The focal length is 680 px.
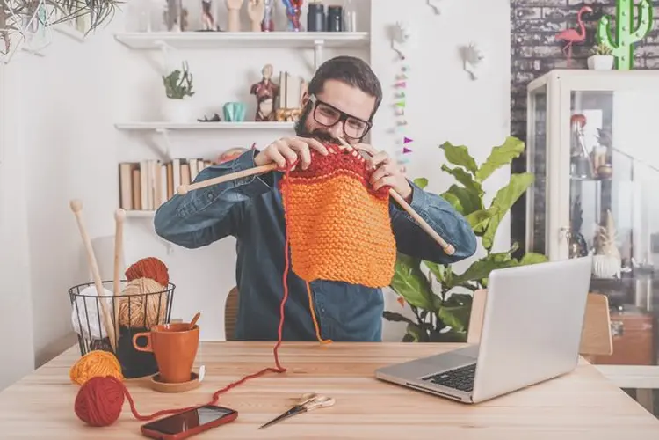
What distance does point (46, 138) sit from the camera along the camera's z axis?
2.40 m

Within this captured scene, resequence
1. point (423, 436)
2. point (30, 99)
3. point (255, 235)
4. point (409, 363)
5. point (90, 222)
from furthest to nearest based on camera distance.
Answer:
1. point (90, 222)
2. point (30, 99)
3. point (255, 235)
4. point (409, 363)
5. point (423, 436)

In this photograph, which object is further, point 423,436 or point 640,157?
point 640,157

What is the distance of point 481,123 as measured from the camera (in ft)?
10.6

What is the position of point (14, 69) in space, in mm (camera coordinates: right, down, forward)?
(-986, -471, 2123)

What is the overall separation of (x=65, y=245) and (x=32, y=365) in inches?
21.1

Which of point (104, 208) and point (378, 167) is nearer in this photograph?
point (378, 167)

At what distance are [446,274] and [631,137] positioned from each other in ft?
3.48

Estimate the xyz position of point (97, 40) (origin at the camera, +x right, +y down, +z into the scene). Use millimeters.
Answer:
(-1032, -798, 3012)

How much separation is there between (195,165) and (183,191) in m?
2.05

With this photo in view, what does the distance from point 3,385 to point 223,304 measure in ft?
4.60

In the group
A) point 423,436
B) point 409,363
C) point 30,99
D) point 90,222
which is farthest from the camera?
point 90,222

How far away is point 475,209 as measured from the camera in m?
2.96

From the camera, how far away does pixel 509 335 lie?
3.64 feet

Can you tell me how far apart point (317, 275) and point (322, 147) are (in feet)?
0.85

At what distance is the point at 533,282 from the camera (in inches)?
44.3

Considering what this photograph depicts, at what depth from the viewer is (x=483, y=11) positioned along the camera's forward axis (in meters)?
3.22

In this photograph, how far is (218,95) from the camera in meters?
3.37

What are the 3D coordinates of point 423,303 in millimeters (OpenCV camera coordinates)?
(399, 351, 2865)

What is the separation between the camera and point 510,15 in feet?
10.8

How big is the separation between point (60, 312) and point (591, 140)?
2359 millimetres

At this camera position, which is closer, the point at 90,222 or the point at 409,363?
the point at 409,363

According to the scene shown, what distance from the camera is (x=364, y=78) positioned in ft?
5.83
